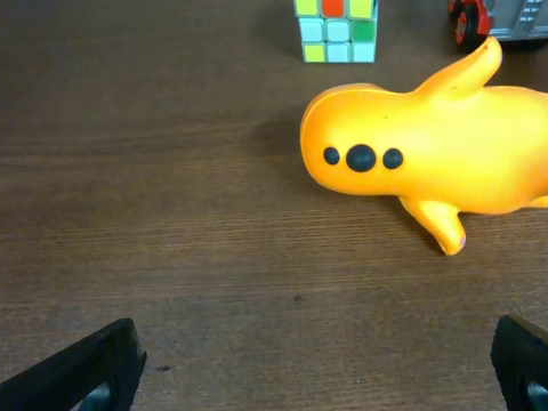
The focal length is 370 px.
Q1. Counting the yellow toy and the multicoloured cube puzzle, how many lie further right in the image than the multicoloured cube puzzle: one or none?
A1. One.

Q2. If you had to nudge the yellow toy out of the gripper's reach, which direction, right or left, in the camera frame would you nudge it?
A2. Right.

Q3. With equal real widths, which would appear wider in the image: the multicoloured cube puzzle or the yellow toy?
A3. The yellow toy.

Q4. Does the yellow toy miss out on being the less distant of it and the multicoloured cube puzzle from the lens?
A4. No.

Q5. If a scanner read this picture from top to bottom, which of the yellow toy or the multicoloured cube puzzle would get scanned first?
A5. The multicoloured cube puzzle.

